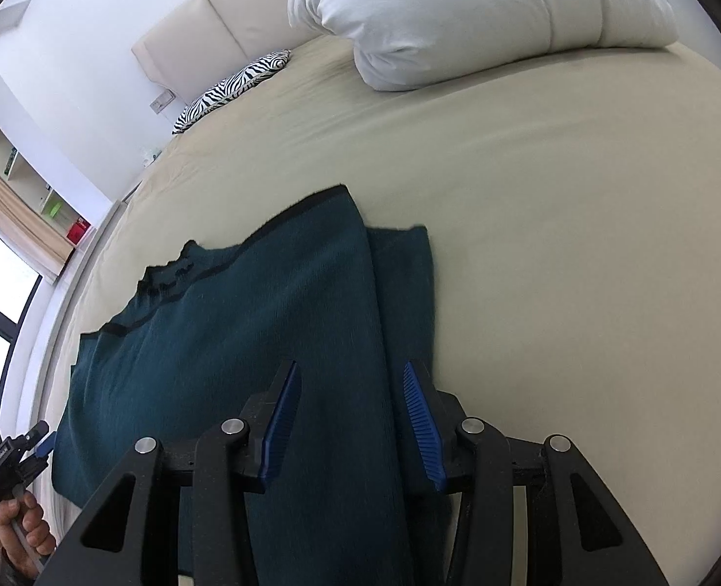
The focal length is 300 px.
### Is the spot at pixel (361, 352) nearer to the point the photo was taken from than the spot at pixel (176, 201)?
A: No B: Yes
B

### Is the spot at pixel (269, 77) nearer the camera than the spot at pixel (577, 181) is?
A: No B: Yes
A

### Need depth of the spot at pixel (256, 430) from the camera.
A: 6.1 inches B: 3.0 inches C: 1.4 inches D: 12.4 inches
B

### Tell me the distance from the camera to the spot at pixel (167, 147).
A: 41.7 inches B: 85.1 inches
A

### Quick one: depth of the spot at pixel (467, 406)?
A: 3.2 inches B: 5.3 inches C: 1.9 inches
B

